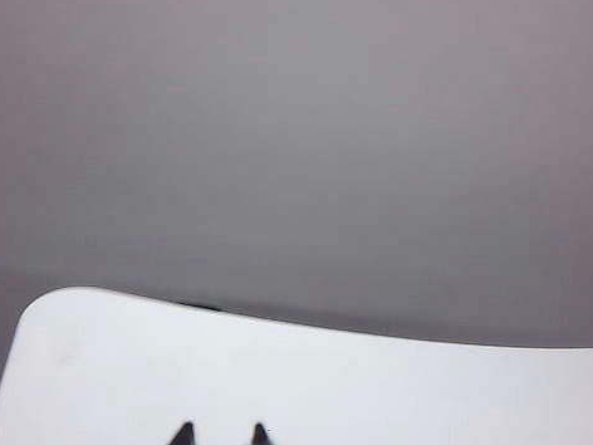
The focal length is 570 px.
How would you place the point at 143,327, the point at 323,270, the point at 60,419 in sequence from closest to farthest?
the point at 60,419 < the point at 143,327 < the point at 323,270

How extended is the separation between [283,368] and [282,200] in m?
0.421

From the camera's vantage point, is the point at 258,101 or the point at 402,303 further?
the point at 402,303

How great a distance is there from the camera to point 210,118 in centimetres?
80.0

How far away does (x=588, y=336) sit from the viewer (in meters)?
1.165

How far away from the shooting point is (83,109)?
768 millimetres

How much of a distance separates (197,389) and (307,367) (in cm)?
10.6

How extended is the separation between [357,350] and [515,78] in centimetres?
50.4

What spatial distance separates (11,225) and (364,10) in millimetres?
599

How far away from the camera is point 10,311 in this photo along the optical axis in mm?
938

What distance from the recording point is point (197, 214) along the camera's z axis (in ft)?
2.901

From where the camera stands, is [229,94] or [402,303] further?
[402,303]

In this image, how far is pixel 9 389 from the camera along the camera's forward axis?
39.9 cm

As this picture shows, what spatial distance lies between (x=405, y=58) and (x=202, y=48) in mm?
277

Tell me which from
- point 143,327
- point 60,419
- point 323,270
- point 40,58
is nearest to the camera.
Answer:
point 60,419

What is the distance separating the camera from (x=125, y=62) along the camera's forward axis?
741mm

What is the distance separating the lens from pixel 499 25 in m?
0.787

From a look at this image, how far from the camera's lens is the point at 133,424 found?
0.407 m

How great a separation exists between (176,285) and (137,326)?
466mm

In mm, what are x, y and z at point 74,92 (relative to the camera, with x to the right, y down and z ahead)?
(-296, -174, 753)

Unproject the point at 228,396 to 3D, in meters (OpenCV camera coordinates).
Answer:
(-0.055, 0.139, 0.457)

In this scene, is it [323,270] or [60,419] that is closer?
[60,419]

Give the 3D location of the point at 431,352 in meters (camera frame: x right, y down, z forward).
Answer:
(0.137, 0.132, 0.587)
